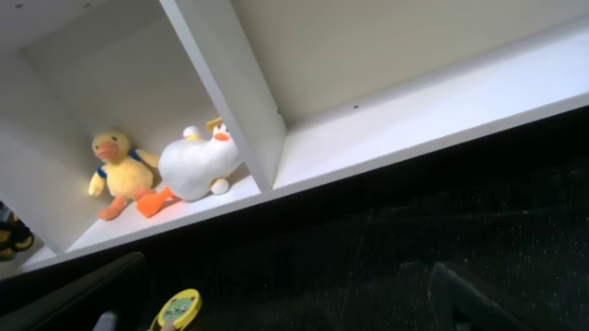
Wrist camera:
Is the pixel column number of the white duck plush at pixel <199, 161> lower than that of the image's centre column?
Yes.
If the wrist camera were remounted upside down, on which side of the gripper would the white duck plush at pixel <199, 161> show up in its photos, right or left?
Right.
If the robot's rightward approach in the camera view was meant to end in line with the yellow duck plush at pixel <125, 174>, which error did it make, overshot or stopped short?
Overshot.
